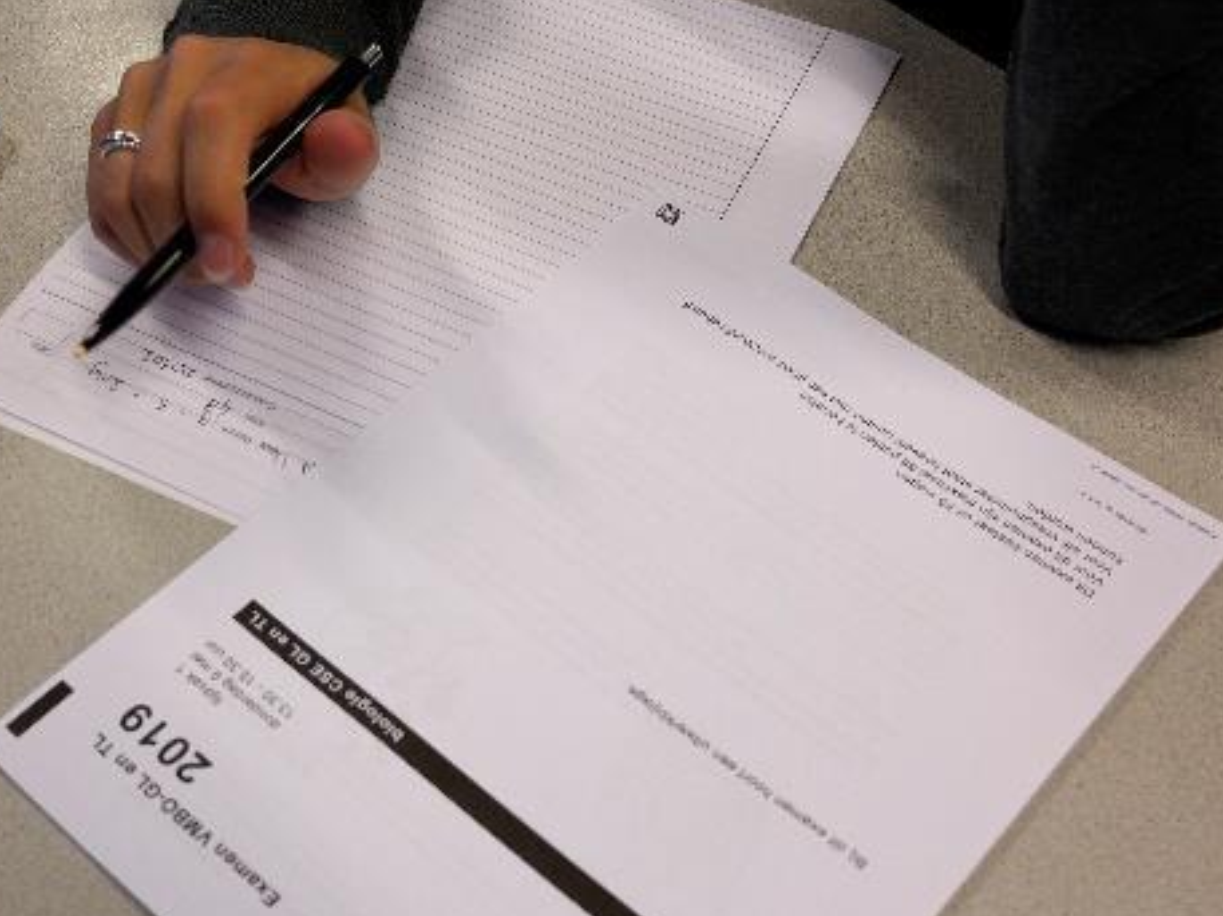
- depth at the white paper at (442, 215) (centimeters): 58.4
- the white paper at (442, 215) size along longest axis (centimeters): 29.1
